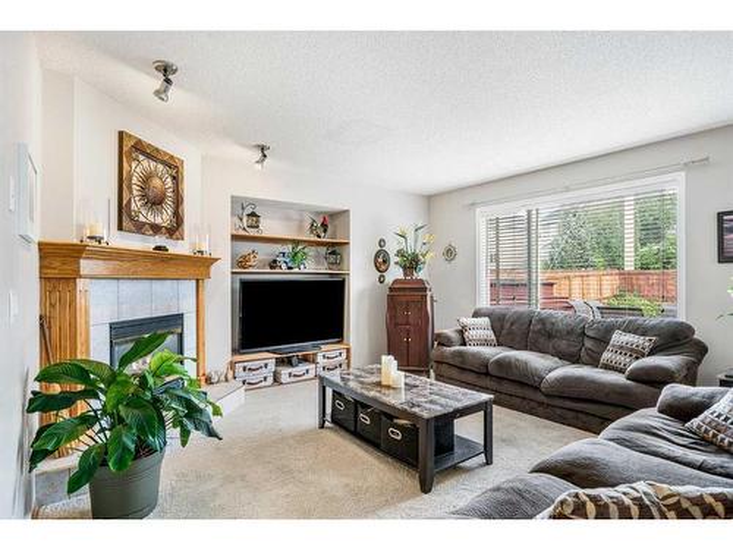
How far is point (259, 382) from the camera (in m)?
4.26
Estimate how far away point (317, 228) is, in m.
5.09
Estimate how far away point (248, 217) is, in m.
4.48
